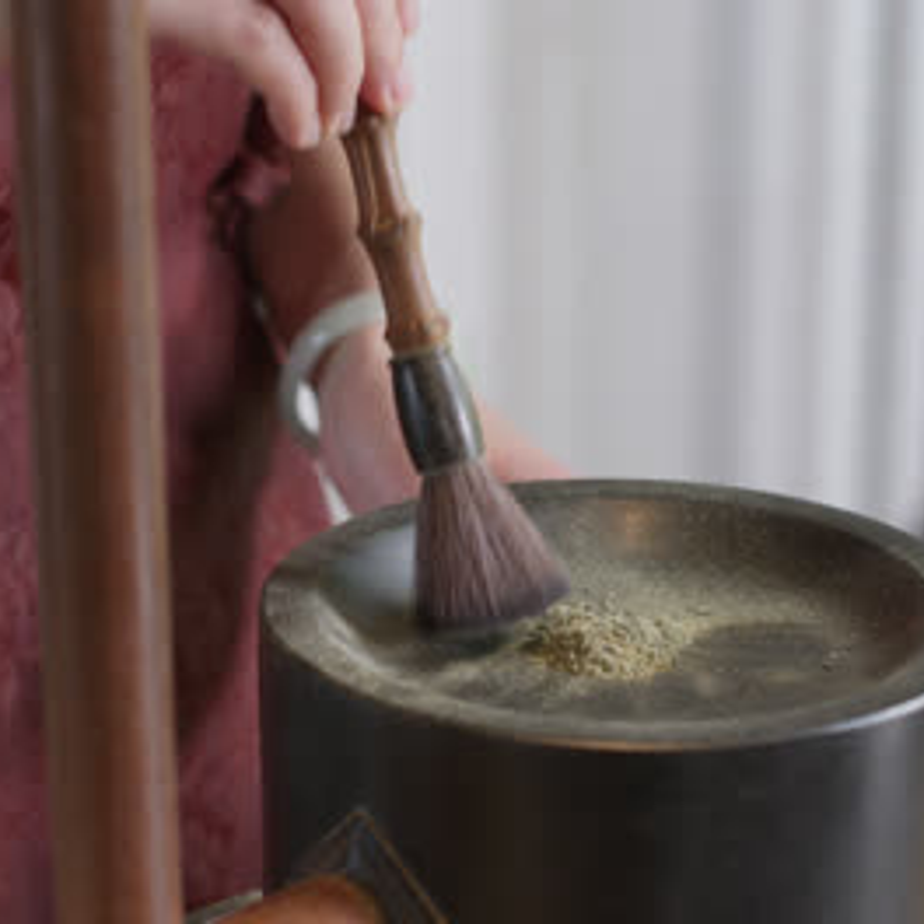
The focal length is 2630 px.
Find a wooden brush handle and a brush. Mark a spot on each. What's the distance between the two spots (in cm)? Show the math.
Wooden brush handle: at (393, 236), depth ≈ 66.7 cm
Brush: at (442, 425), depth ≈ 68.9 cm
Difference across the image ≈ 4.9 cm
Depth difference = 68.9 - 66.7 = 2.2 cm
Straight-line distance = sqrt(difference across the image^2 + depth difference^2) = sqrt(4.9^2 + 2.2^2) = 5.4 cm
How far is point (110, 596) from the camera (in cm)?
45.9
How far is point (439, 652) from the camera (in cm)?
67.4
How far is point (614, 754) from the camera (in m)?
0.578
